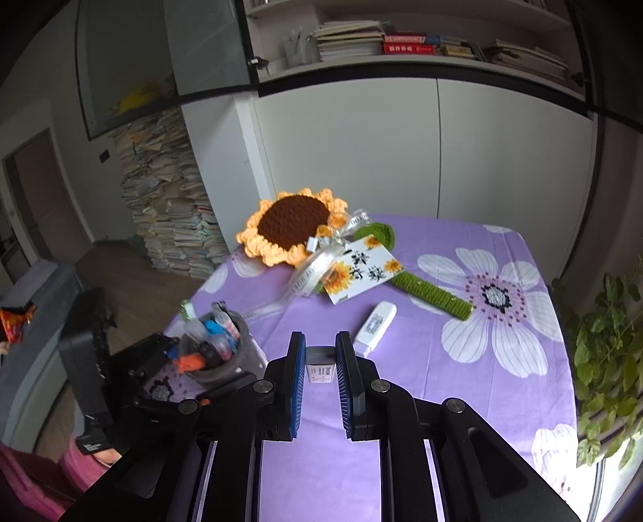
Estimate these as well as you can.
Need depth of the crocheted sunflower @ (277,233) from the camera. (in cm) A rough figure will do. It's about 41 cm away.
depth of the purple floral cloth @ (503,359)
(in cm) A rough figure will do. Close to 22 cm.
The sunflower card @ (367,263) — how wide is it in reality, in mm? Roughly 103 mm.
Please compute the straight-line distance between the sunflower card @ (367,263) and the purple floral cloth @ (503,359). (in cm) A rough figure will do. Around 23 cm.
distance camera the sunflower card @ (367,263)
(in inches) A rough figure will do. I'd estimate 14 in.
